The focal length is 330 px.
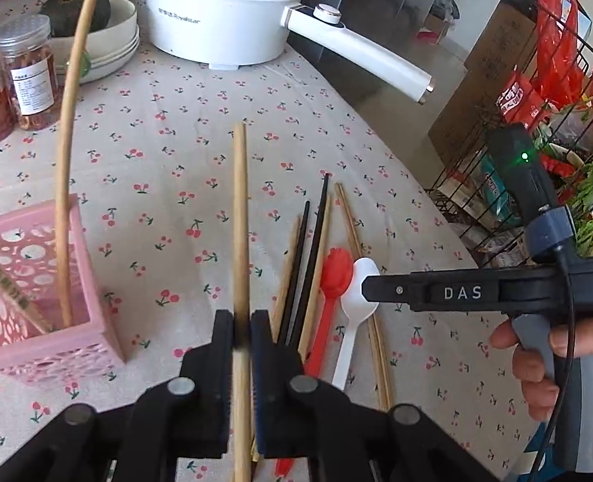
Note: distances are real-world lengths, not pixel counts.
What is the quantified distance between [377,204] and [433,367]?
176mm

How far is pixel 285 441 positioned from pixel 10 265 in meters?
0.183

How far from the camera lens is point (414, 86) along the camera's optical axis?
359mm

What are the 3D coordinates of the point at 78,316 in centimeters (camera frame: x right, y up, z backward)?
(-14.9, -5.4, -19.1)

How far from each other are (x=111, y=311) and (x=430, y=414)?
0.867 feet

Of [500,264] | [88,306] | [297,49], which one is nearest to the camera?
[88,306]

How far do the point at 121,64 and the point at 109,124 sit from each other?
0.107m

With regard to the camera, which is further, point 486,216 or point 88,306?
point 486,216

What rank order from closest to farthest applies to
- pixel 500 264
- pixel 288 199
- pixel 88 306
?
1. pixel 88 306
2. pixel 288 199
3. pixel 500 264

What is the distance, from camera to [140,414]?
0.062 m

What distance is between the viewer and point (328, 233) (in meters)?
0.308

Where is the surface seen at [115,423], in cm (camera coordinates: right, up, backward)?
(-4.2, -4.5, -6.3)

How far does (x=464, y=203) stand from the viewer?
1.555ft

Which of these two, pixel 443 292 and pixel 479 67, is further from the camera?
pixel 479 67

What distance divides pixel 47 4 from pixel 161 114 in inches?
8.73

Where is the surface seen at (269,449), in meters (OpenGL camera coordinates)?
(-0.004, -0.047, -0.065)

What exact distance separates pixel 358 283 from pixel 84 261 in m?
0.206

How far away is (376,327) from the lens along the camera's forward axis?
0.265m

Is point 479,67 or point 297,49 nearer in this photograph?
point 297,49

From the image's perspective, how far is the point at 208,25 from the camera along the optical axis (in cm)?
33.2

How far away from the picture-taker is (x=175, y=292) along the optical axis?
23.2 centimetres

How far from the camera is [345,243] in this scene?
0.307 metres

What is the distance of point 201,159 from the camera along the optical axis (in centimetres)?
30.9
